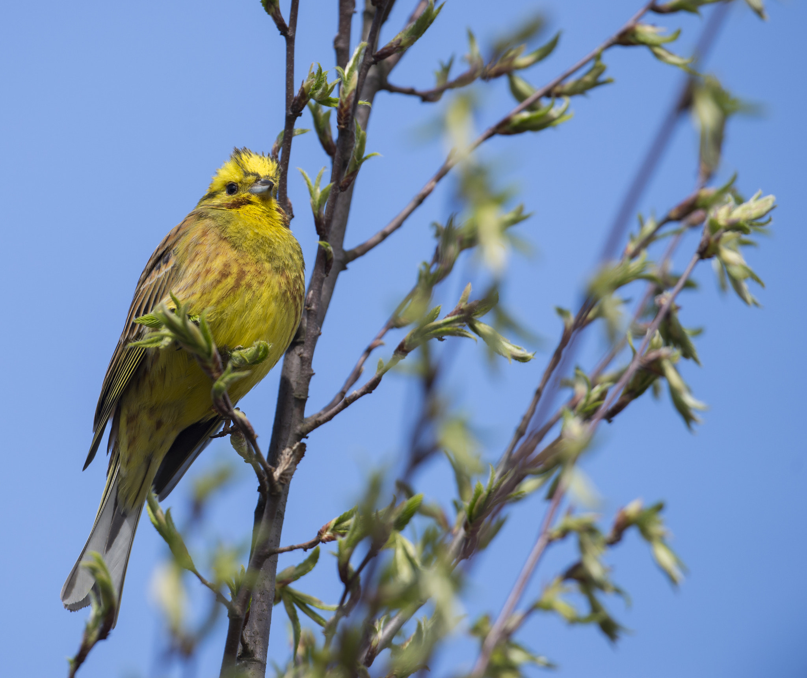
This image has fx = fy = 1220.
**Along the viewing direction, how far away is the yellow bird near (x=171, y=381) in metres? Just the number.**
0.375

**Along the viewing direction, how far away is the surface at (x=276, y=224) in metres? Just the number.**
0.402

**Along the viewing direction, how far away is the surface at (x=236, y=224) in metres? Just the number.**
0.395

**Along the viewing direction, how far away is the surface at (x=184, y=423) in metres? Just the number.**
0.390

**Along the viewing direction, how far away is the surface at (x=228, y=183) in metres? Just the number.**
0.432

